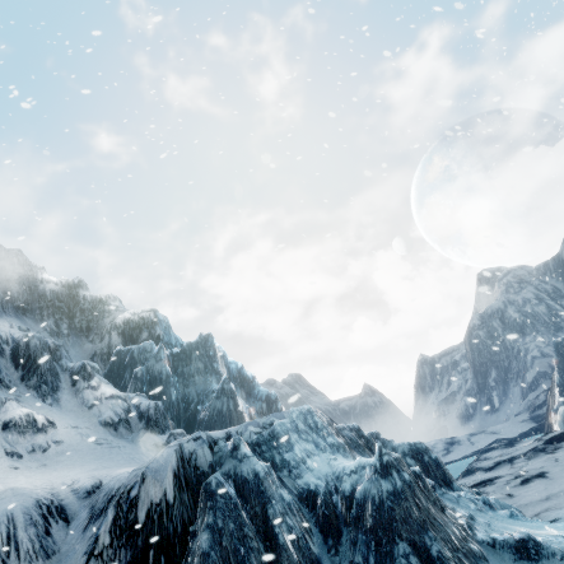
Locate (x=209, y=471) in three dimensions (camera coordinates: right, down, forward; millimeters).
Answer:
(-1816, 4722, 11088)

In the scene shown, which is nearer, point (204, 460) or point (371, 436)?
point (204, 460)

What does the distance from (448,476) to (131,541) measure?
908 cm

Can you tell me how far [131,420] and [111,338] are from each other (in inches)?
431

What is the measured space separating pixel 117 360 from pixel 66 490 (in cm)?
1650

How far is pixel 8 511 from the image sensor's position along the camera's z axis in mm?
11008

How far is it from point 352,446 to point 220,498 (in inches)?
208

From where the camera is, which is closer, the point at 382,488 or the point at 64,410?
the point at 382,488

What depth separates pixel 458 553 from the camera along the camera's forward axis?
27.9 feet

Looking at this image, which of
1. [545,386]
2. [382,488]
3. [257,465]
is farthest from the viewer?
[545,386]

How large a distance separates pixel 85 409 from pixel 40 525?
13.2 m

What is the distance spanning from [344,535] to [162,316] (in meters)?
27.3

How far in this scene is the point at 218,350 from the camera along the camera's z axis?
32356 millimetres

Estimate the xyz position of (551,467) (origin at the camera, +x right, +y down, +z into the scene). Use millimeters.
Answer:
(13670, 9218, 21393)

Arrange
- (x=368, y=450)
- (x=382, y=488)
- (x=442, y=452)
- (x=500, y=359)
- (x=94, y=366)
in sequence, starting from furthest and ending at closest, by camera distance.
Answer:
(x=500, y=359)
(x=442, y=452)
(x=94, y=366)
(x=368, y=450)
(x=382, y=488)

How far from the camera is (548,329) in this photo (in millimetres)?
76368

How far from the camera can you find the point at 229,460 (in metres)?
11.1

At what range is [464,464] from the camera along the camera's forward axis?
47.8 metres

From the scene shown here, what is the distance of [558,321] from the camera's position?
250 feet

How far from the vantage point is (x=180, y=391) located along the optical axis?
28.3 meters

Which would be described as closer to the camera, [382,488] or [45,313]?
[382,488]

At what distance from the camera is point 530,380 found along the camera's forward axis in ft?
221

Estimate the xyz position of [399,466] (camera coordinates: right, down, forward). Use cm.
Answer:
(272, 416, 986)
